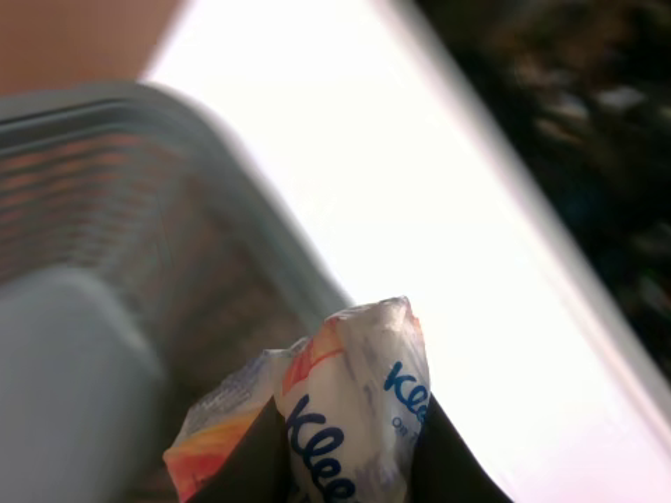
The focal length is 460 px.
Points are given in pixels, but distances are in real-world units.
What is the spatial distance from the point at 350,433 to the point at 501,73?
6.754 feet

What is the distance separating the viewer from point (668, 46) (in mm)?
1659

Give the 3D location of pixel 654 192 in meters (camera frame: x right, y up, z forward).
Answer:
(1.263, 0.235, 1.772)

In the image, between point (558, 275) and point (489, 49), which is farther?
point (489, 49)

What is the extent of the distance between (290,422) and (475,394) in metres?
0.515

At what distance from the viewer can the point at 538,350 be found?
0.496 m

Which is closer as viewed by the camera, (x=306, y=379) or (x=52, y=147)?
(x=306, y=379)

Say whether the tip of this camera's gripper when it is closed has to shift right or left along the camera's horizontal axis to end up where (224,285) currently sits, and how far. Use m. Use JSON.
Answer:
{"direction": "left", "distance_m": 0.101}

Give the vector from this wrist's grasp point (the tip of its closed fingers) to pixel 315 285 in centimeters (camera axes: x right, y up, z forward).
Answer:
(-1.6, 0.6, 27.9)

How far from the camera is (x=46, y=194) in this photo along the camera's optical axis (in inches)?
13.88

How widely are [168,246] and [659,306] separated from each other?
2.081m

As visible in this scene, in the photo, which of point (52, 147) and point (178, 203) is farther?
point (178, 203)

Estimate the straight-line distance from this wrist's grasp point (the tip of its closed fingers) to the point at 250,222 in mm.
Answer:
290

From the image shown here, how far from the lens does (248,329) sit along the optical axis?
0.424m

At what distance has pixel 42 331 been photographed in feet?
1.468

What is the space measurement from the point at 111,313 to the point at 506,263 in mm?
431

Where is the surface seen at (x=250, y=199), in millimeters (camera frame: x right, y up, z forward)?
(-68, 42, 365)

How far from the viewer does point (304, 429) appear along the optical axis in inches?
3.05

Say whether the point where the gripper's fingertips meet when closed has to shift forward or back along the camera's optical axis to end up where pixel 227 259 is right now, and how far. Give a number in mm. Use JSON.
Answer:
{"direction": "forward", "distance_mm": 305}

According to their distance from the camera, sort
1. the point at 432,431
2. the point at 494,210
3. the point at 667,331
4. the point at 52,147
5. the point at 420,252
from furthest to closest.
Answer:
the point at 667,331 > the point at 420,252 > the point at 494,210 > the point at 52,147 > the point at 432,431

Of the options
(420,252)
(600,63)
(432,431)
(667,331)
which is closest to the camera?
(432,431)

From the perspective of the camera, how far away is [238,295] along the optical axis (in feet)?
1.352

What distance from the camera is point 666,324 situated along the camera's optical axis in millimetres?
1857

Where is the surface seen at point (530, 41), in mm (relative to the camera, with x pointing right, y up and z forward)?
(782, 844, 1805)

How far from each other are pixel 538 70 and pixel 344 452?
2073 mm

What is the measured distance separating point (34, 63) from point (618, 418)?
789 mm

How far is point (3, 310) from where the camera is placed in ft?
1.420
